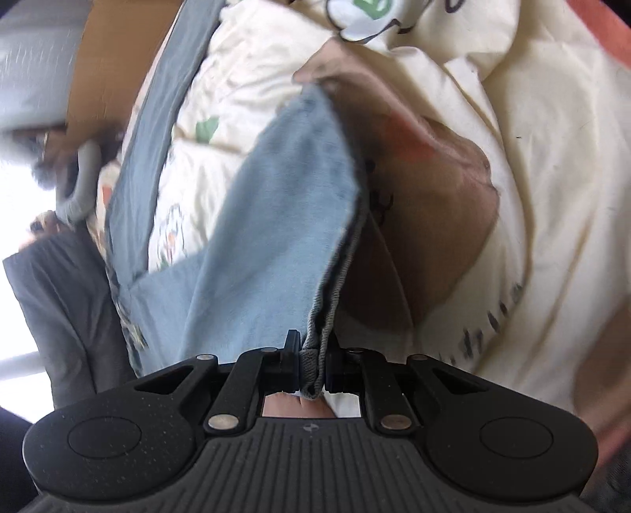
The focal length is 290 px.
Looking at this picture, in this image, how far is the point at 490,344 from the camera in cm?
15.4

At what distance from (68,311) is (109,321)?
172 millimetres

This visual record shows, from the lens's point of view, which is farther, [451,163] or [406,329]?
[406,329]

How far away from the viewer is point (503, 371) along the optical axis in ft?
0.483

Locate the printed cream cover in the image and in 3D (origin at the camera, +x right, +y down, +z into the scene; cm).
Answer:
(532, 158), at (11.8, -6.0, 11.8)

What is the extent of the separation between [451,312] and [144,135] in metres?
0.661

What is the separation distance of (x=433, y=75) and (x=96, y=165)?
3.365ft

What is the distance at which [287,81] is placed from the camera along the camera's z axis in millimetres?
215

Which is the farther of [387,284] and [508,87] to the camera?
[387,284]

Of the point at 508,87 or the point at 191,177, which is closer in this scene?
the point at 508,87

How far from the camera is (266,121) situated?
24.1 cm

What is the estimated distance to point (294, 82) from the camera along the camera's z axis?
0.209 m

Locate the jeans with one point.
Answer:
[284, 221]

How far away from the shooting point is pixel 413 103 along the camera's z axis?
153mm

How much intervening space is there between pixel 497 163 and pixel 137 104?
79.7 cm

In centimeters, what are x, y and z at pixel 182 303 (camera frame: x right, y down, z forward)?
(-22.4, 5.6, 45.5)

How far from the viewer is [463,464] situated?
0.043 meters

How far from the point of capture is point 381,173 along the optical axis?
0.630ft

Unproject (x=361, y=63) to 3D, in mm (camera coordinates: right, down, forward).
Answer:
(30, -134, 155)
